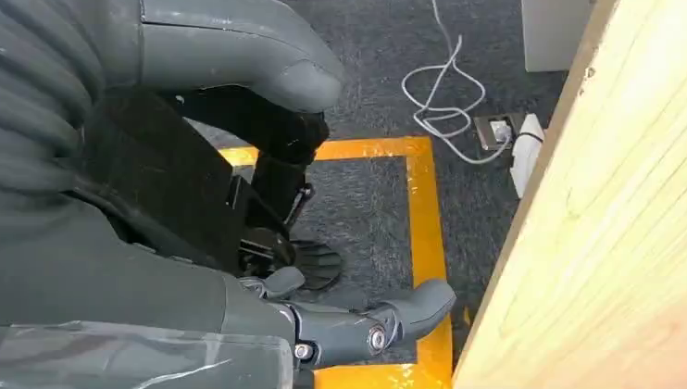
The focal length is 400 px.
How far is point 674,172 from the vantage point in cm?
22.2

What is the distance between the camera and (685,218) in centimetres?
25.5

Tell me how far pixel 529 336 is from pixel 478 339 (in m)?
0.054

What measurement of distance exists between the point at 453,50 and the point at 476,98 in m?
0.241

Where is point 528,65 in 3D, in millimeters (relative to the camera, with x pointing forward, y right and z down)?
(1199, 560, -392)

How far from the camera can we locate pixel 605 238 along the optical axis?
10.92 inches

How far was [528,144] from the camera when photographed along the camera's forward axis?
800 mm

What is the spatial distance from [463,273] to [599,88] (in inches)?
26.08

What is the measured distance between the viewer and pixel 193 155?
0.288m

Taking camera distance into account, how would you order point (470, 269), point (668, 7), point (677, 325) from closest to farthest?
1. point (668, 7)
2. point (677, 325)
3. point (470, 269)

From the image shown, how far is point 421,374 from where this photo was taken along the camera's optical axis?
68.8 cm

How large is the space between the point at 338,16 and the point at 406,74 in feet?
1.362

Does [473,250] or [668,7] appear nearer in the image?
[668,7]

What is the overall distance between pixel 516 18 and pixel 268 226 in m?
1.366

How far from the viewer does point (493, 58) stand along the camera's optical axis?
1.232m

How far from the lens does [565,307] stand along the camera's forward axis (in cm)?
37.2

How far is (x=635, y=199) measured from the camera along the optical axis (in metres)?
0.242

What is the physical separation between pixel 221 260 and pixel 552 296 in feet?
0.941

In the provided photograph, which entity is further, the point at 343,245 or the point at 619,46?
the point at 343,245

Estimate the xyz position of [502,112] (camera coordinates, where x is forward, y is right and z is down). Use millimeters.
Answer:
(1078, 431, -223)

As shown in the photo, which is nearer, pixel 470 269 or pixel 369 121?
pixel 470 269

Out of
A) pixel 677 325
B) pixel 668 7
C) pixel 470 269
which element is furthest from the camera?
pixel 470 269

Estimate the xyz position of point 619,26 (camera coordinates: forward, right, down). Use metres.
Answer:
(0.157, 0.111, -0.068)
